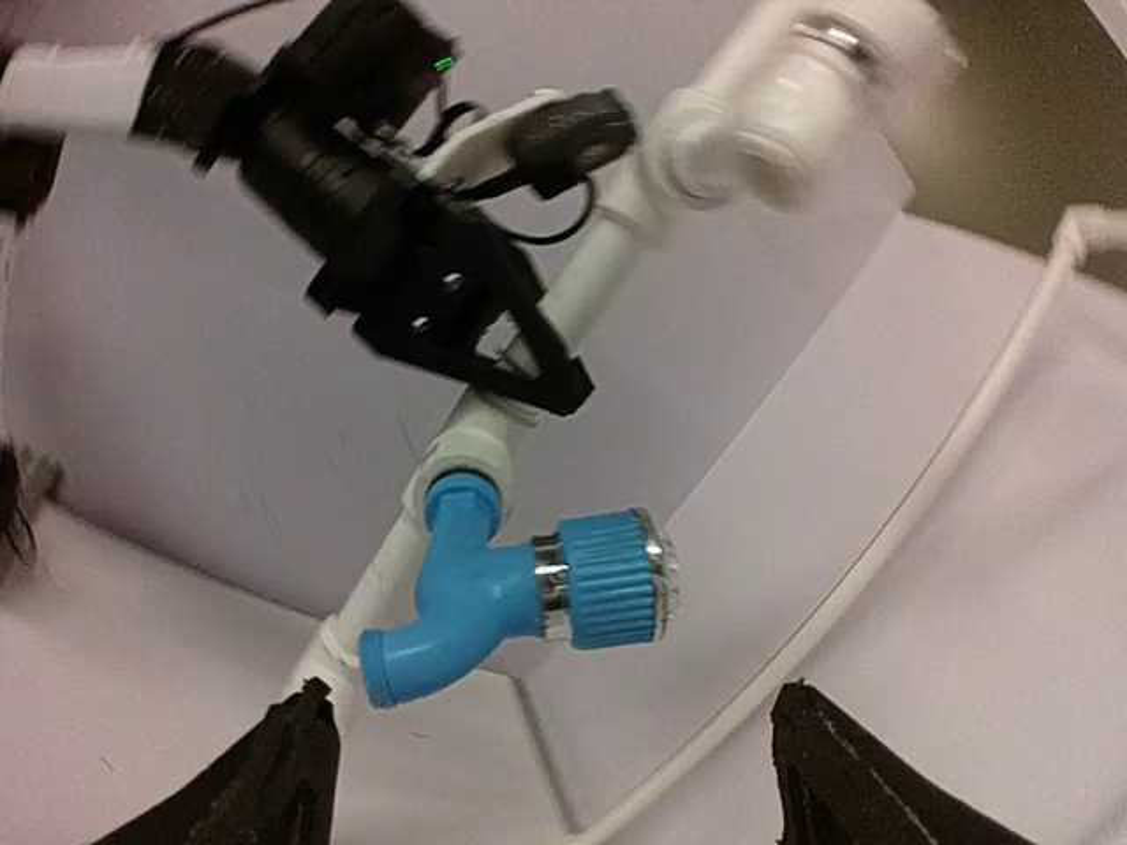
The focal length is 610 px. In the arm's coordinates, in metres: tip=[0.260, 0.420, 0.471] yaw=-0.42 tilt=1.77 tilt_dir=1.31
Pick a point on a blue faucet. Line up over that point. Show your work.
Blue faucet: pixel (511, 599)
Going straight down, the gripper lands: below the picture
Error right in the picture ≈ -0.006 m
Error up in the picture ≈ 0.055 m
Picture right, in the arm's axes = (cos(yaw), sin(yaw)) = (cos(-0.42), sin(-0.42)) = (0.913, -0.408)
Picture up, in the arm's axes = (-sin(yaw), cos(yaw)) = (0.408, 0.913)
Move = error right × picture right + error up × picture up = -0.006 × (0.913, -0.408) + 0.055 × (0.408, 0.913) = (0.017, 0.053) m
New position = tip + move = (0.260, 0.420) + (0.017, 0.053) = (0.277, 0.473) m
Distance to move = √(0.017² + 0.053²) = 0.056 m
Lined up already (within 0.02 m)? 0.056 ≥ 0.02, so no
